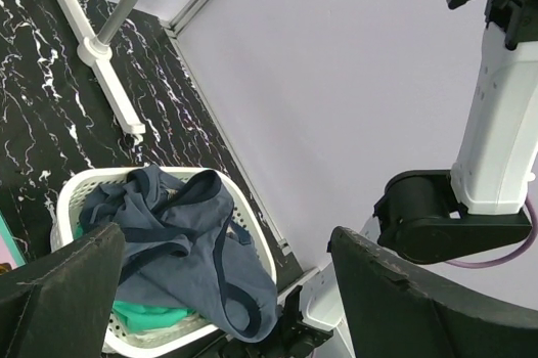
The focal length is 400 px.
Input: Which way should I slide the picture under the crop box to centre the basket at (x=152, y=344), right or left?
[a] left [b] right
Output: b
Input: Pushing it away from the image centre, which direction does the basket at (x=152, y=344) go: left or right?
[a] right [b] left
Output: b
